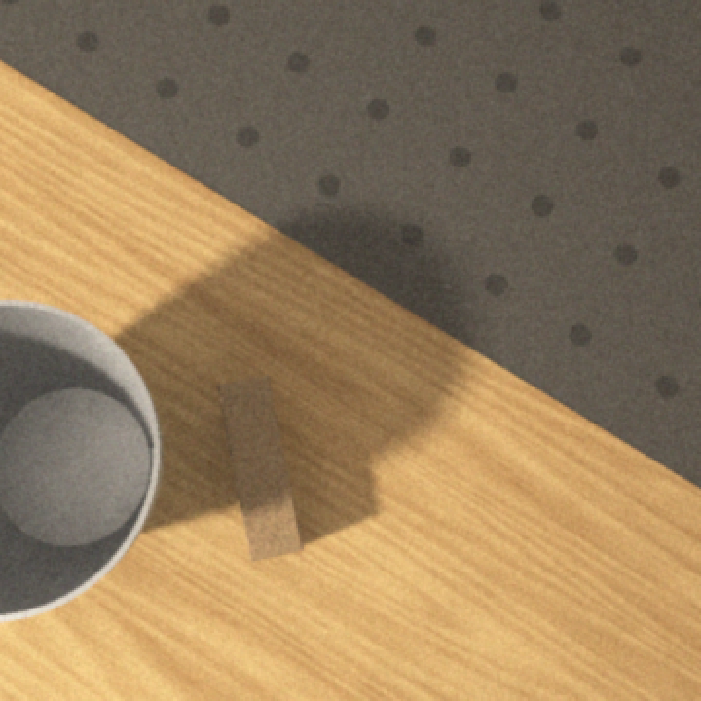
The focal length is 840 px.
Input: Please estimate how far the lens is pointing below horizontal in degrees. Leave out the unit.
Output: 79
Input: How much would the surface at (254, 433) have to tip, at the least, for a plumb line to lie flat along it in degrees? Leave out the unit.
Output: 90
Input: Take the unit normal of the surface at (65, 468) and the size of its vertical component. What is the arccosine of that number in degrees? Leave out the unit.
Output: 0
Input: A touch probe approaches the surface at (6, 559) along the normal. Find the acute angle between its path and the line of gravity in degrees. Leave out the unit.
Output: 78
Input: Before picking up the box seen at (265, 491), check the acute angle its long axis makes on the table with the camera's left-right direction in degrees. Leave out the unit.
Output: 78
